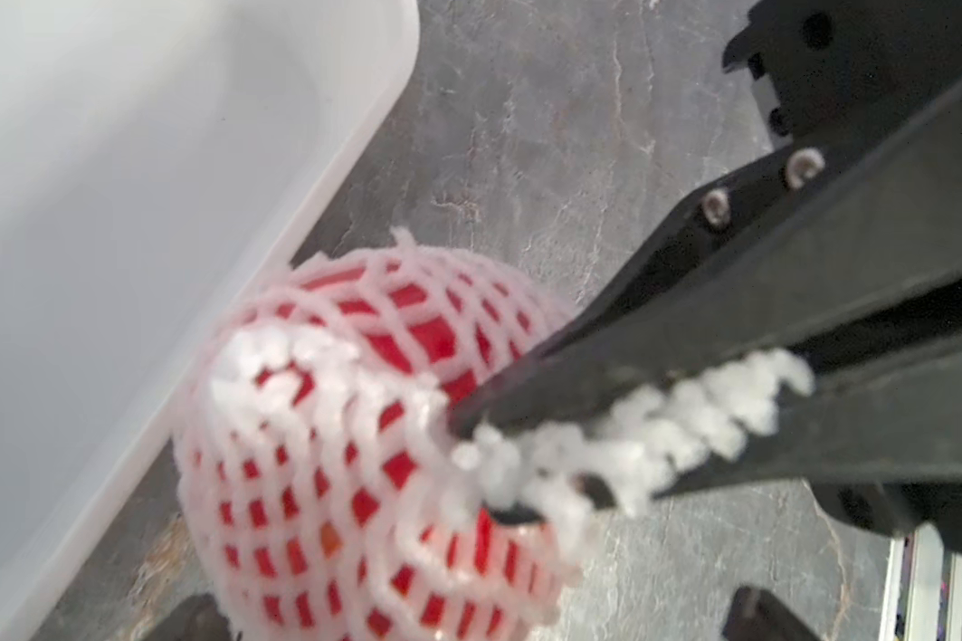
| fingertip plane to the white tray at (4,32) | 154 mm |
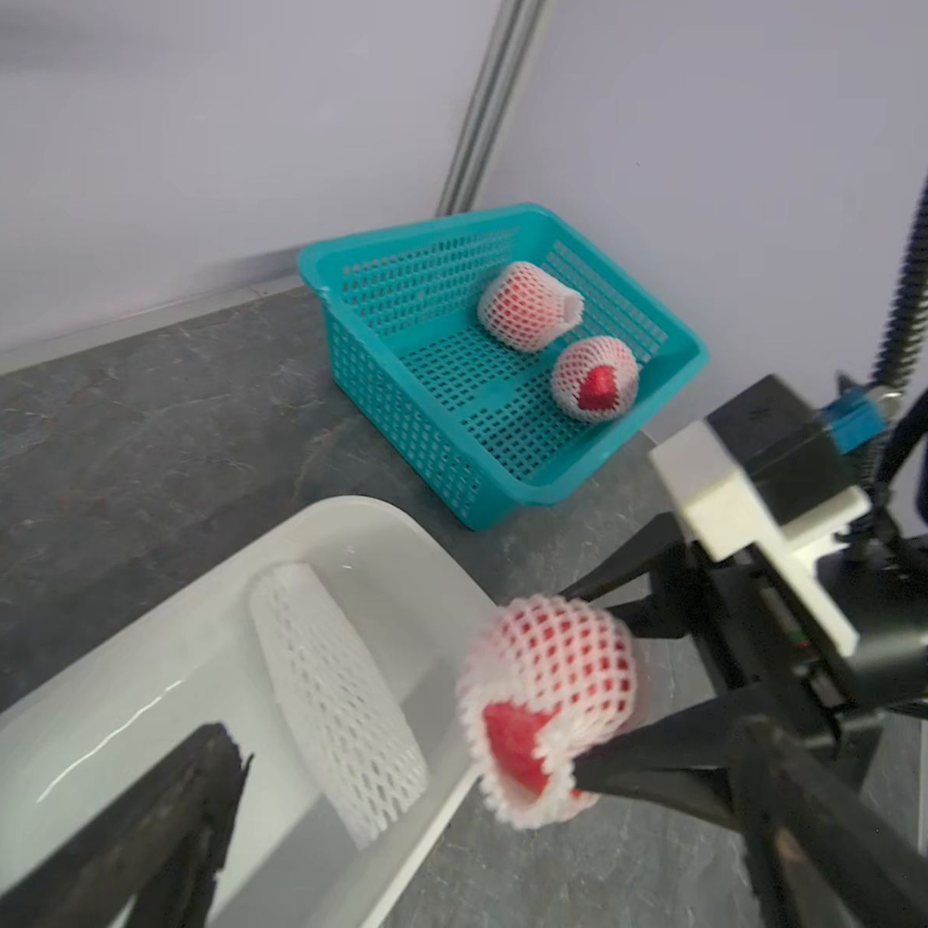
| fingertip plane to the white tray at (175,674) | 141 mm |
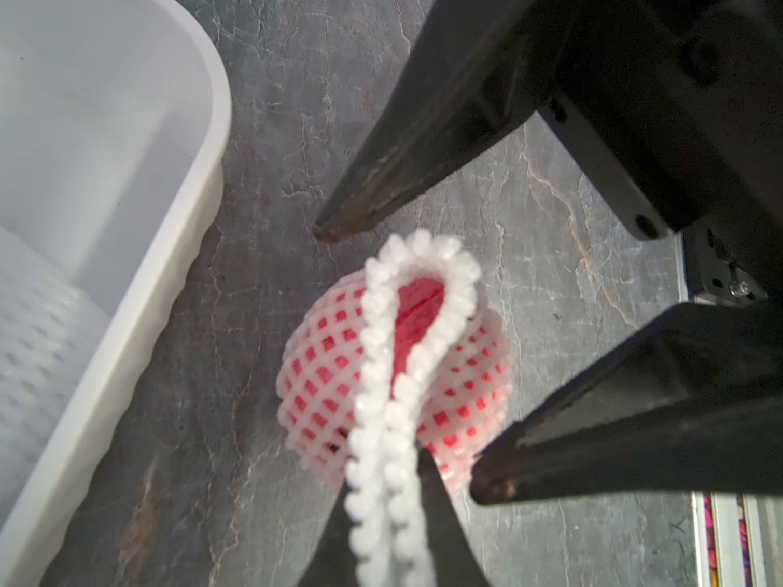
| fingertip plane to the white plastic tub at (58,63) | 118 mm |
